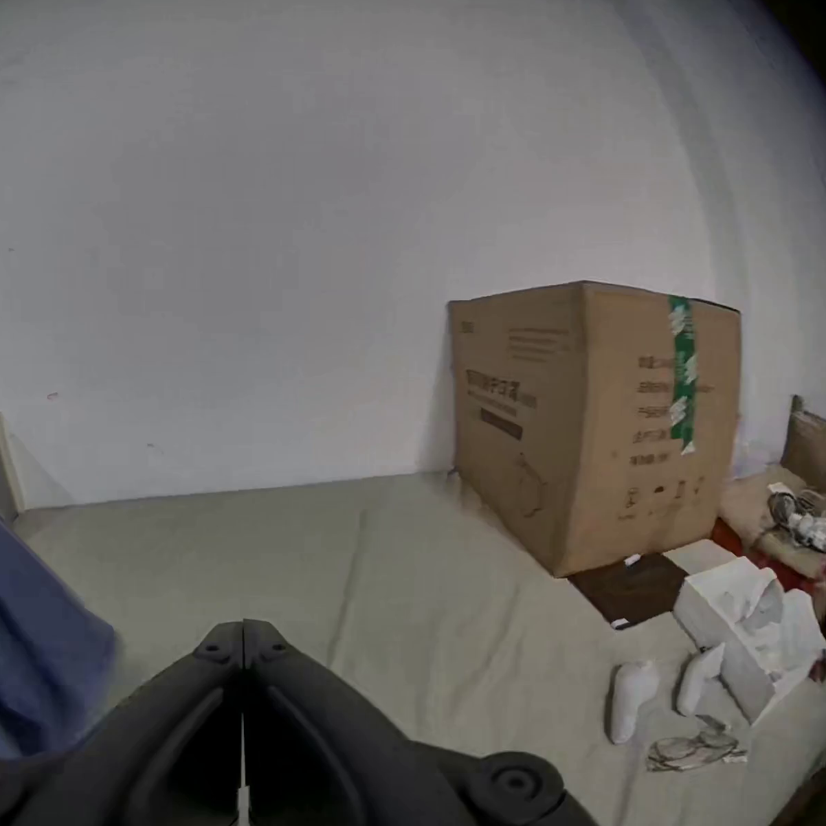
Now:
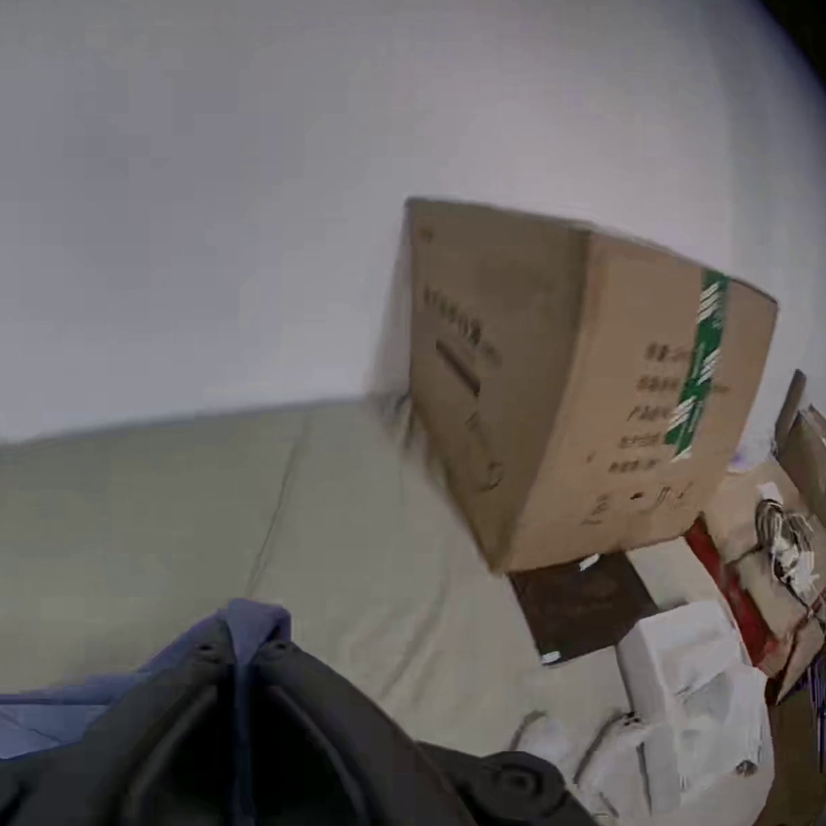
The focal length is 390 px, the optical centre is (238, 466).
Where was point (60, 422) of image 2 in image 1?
[133, 487]
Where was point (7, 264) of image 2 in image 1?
[110, 332]
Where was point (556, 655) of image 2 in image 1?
[624, 621]
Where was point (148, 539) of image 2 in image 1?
[237, 571]
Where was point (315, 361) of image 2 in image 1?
[374, 440]
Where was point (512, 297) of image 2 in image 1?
[537, 349]
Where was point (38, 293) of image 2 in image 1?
[135, 362]
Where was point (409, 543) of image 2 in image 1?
[478, 563]
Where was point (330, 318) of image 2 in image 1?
[388, 402]
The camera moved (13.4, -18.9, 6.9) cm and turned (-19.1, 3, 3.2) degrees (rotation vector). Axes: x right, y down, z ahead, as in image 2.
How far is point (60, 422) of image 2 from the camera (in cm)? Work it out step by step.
Same point in image 1: (133, 487)
Lens distortion: too large to triangulate
Depth by eye ≈ 113.3 cm
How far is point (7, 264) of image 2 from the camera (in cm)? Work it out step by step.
Same point in image 1: (110, 332)
Lens distortion: too large to triangulate
Depth by eye ≈ 83.5 cm
